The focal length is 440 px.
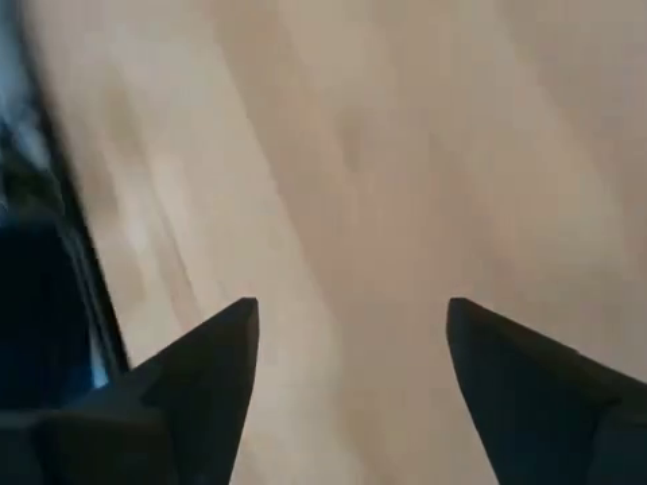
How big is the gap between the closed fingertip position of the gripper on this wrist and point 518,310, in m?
0.115

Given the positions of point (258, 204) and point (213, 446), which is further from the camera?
point (258, 204)

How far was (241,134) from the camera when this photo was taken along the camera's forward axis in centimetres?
27.3

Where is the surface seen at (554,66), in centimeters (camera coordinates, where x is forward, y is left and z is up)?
(18.4, -9.8, 7.5)

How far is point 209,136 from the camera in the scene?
288 mm

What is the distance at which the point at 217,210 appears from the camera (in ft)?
0.940

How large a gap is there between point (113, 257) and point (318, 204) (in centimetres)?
19.6

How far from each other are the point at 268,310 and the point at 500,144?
0.520 feet

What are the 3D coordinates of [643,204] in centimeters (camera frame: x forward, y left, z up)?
(17.0, -12.5, 1.5)

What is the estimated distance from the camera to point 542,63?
0.610 feet

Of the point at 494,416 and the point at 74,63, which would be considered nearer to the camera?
the point at 494,416

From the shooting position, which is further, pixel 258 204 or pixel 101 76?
pixel 101 76

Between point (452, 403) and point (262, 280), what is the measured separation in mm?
128

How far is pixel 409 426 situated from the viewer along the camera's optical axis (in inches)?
8.76

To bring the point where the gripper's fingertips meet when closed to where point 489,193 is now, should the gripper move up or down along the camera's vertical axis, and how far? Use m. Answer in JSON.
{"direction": "up", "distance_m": 0.040}

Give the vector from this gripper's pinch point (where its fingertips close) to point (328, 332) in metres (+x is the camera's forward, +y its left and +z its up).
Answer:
(0.136, 0.007, -0.033)

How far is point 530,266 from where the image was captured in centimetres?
19.1

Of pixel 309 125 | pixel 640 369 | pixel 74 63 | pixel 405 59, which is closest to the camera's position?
pixel 640 369

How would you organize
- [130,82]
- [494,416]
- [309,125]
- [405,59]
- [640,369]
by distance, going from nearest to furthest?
1. [494,416]
2. [640,369]
3. [405,59]
4. [309,125]
5. [130,82]

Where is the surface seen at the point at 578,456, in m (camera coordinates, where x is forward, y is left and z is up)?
(0.063, -0.037, -0.031)

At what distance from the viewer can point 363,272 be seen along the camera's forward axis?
9.18 inches

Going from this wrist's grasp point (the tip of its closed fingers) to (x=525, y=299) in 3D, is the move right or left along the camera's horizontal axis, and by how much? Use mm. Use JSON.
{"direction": "right", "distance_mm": 80}

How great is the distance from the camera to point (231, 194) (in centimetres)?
28.0

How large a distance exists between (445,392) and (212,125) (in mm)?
213

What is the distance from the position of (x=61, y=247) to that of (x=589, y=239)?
0.390m

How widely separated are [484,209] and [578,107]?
56 millimetres

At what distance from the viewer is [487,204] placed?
200 millimetres
